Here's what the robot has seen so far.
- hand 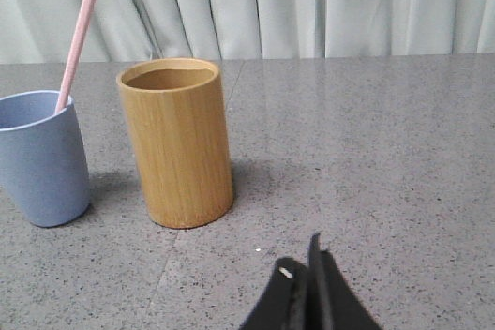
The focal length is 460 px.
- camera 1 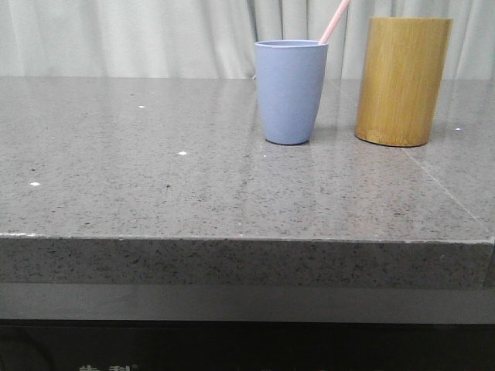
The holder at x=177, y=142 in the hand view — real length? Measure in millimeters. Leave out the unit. 149
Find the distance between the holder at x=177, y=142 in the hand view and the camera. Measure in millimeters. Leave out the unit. 365
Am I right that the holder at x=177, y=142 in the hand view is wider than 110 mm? nope
